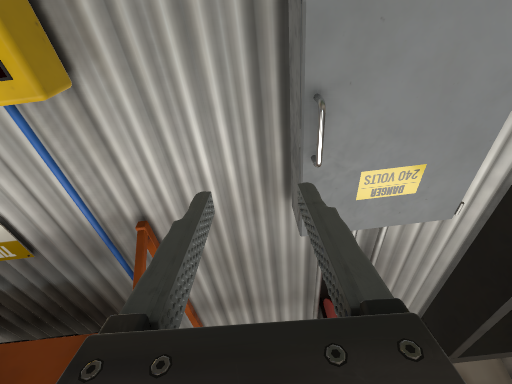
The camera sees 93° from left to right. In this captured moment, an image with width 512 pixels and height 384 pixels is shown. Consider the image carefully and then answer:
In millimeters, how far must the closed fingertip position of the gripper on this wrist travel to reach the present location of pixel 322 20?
328

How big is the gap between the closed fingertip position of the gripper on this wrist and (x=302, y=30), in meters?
0.322

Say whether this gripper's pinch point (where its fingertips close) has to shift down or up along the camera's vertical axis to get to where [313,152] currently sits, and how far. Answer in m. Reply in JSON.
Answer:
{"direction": "up", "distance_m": 0.083}

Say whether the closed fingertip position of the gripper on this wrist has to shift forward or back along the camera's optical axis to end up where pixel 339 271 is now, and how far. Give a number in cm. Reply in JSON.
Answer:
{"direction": "back", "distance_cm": 8.2}

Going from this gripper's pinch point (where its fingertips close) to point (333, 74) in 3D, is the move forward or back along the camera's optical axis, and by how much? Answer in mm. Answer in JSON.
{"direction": "forward", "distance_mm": 231}

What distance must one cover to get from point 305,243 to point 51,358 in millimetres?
861

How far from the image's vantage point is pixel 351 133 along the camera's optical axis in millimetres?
467

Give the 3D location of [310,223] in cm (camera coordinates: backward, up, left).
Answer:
(-12.7, -1.6, -2.8)

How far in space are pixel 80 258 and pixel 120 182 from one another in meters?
0.402

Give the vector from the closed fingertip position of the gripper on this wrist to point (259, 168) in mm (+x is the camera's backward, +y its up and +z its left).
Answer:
(-506, 69, -10)

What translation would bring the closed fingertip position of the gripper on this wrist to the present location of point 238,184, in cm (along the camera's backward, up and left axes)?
(-53.6, 2.6, 5.0)

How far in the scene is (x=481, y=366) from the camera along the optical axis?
1419mm

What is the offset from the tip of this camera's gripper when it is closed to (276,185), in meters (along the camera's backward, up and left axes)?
(-0.549, 0.023, -0.061)

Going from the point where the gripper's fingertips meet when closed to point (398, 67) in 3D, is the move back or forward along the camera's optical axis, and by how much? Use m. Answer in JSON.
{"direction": "forward", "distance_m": 0.231}

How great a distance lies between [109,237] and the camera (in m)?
0.817

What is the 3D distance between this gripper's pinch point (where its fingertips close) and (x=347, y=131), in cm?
36.3

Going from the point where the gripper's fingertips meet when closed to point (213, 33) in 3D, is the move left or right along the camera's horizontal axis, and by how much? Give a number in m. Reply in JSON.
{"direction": "left", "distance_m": 0.083}

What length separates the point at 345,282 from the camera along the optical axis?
0.082 metres

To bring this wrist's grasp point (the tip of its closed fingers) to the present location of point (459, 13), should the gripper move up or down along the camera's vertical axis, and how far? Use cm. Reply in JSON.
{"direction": "up", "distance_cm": 26.7}

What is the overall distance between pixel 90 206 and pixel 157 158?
287 mm
